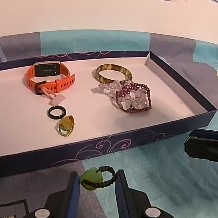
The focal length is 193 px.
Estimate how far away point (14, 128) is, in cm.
21.1
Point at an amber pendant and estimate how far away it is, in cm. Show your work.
Location: (66, 126)
Endpoints: (59, 133), (73, 118)
Apparent span = √((73 − 59)² + (133 − 118)²) = 21 px
Real span ≈ 2.4 cm
Distance from the camera = focal length × real span ÷ apparent span = 193 × 2.4 ÷ 21 = 22.1 cm
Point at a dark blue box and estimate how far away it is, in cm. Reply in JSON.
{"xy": [62, 156], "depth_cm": 17.5}
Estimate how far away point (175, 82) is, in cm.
30.8
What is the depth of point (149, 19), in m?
0.398
